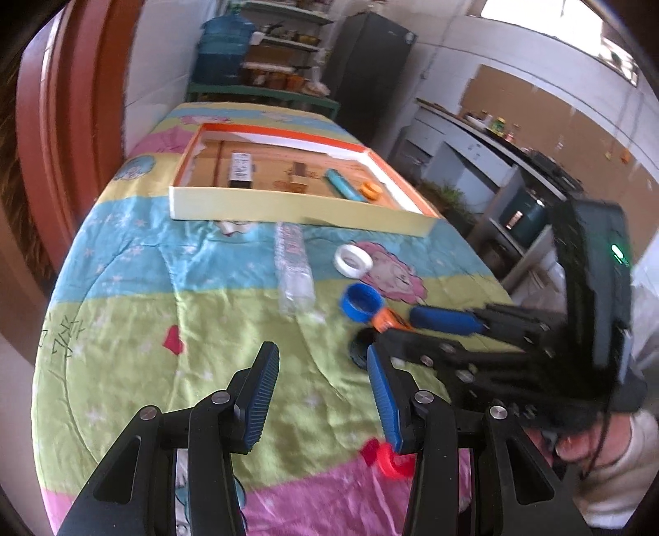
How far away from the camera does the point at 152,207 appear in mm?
193

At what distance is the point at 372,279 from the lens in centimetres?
22.1

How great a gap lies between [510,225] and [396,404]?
4.618ft

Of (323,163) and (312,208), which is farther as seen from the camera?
(323,163)

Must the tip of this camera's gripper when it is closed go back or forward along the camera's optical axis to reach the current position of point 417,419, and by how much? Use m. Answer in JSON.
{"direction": "back", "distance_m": 0.059}

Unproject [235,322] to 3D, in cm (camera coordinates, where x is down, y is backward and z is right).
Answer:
(2.5, -15.1, -5.6)

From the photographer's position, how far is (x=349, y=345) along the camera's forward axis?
0.544 feet

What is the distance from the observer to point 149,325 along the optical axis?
12.7cm

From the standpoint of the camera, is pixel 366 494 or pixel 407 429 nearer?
pixel 407 429

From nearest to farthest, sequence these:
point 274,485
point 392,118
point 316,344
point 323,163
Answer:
point 274,485, point 316,344, point 323,163, point 392,118

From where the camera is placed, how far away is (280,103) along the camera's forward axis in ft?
6.26

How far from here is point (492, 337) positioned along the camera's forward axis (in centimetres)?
15.6

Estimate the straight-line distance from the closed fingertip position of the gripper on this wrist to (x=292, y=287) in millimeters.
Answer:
51

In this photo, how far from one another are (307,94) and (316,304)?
1358 mm

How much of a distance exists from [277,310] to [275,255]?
53 mm

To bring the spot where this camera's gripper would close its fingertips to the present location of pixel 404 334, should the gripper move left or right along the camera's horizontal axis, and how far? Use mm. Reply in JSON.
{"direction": "right", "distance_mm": 48}

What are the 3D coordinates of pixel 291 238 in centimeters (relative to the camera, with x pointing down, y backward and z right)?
(-3.4, -19.5, -2.6)

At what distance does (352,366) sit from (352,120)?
253.3cm

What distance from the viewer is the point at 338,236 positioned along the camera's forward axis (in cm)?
24.4

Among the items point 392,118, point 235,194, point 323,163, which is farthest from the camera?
point 392,118

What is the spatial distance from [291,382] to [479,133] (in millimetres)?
1451

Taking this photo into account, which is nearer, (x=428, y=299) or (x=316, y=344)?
(x=316, y=344)

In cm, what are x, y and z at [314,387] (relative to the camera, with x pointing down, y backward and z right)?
(6.1, -14.0, -0.6)

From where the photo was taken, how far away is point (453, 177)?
1.48 meters

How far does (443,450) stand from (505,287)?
1375mm

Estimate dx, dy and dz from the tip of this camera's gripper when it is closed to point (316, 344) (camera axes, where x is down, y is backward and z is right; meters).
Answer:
(0.005, -0.030, -0.005)

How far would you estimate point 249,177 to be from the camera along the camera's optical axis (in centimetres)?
25.0
